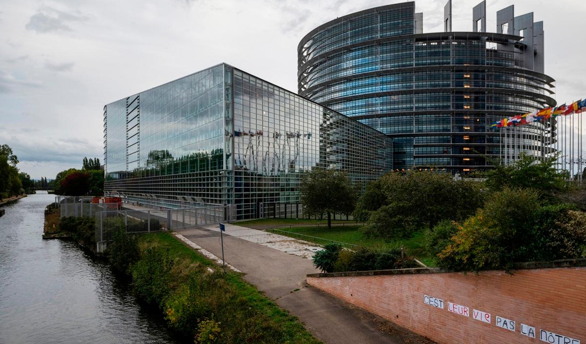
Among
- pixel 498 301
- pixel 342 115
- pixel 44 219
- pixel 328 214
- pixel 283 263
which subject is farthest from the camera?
pixel 342 115

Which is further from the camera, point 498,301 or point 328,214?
point 328,214

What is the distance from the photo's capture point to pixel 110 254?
25470mm

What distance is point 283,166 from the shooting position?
4806 cm

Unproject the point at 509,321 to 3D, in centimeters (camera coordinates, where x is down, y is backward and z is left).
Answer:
(380, -812, -549)

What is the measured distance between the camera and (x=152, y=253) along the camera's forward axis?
20642mm

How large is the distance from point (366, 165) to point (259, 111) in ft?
128

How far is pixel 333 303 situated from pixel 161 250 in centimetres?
1399

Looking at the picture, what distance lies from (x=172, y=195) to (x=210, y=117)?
17.0 meters

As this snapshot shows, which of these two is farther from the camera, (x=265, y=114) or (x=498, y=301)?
(x=265, y=114)

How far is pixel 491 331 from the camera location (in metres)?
8.49

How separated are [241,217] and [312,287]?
90.1 ft

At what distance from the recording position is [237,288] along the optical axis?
49.1ft

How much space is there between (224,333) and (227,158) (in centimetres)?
2951

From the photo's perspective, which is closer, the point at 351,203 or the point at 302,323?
the point at 302,323

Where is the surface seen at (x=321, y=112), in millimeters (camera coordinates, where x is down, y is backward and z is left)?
(-10452, -57942, -5027)

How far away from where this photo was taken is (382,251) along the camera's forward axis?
42.1ft

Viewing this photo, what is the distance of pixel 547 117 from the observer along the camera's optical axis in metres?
47.4

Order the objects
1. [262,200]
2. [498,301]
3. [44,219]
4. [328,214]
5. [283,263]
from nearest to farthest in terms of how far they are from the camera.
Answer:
[498,301] < [283,263] < [328,214] < [262,200] < [44,219]

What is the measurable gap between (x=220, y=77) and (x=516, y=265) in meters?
38.7

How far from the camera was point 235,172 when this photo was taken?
4034 centimetres

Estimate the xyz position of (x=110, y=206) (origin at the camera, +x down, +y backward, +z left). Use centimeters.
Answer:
(374, -3643, 1982)

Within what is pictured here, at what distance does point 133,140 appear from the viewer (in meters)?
72.8
